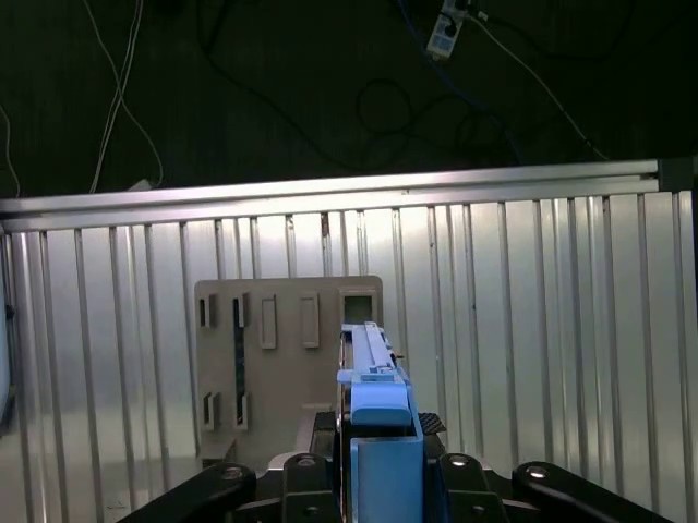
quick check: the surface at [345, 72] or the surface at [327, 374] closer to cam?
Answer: The surface at [327, 374].
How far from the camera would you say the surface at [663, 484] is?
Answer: Approx. 0.486 meters.
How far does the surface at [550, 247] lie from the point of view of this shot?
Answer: Approx. 0.485 meters.
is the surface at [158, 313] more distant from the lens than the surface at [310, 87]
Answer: No.
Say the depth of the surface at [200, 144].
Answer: Approx. 1.317 meters.
